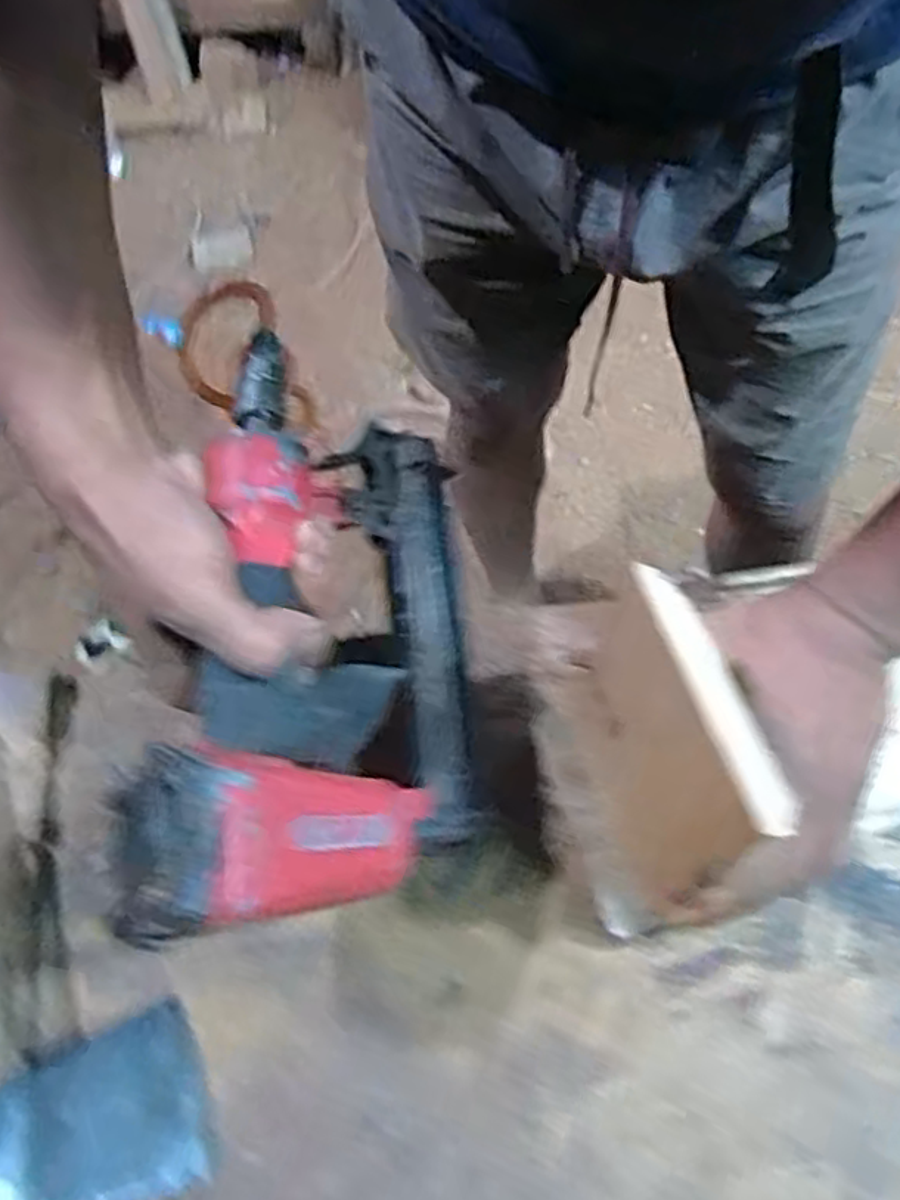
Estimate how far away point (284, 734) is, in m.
0.37
